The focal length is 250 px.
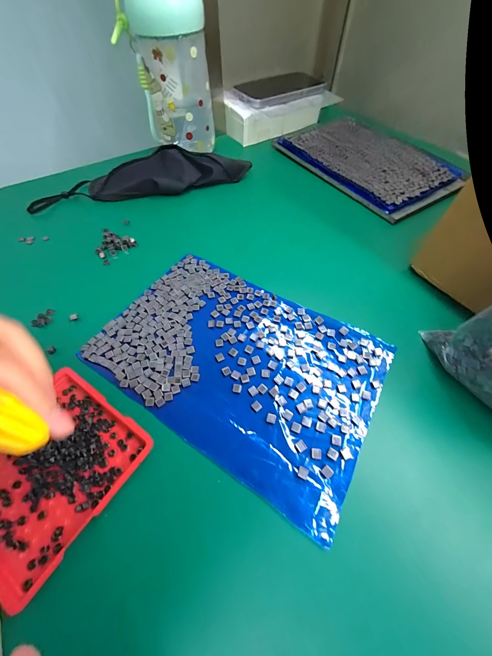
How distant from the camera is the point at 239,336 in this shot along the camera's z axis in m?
0.222

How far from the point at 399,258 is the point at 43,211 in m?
0.455

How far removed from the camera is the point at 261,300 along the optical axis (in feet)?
0.805

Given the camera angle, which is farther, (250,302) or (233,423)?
(250,302)

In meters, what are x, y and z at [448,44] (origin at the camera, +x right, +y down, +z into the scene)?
(0.340, -0.475, 0.427)

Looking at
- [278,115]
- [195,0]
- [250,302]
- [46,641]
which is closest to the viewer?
[46,641]

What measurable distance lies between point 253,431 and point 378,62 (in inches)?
26.32

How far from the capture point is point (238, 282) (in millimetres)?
255

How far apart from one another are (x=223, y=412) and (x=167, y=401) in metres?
0.044

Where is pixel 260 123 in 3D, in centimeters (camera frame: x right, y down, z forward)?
(2.4, -33.2, 41.3)

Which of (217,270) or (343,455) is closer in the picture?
(343,455)

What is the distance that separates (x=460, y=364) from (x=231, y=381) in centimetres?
16.8

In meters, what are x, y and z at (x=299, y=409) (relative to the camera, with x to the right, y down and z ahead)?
(0.040, 0.061, 0.190)

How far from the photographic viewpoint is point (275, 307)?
0.791ft

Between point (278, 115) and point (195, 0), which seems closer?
point (195, 0)

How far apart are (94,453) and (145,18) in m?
0.464

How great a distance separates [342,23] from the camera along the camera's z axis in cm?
43.0

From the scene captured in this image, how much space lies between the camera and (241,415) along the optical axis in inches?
7.43

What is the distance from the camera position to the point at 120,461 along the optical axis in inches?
6.76

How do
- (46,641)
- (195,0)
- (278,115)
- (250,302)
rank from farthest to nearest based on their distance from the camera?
(278,115), (195,0), (250,302), (46,641)

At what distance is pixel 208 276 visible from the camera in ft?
0.857

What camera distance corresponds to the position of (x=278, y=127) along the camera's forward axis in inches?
17.17

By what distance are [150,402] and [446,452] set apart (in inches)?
9.81
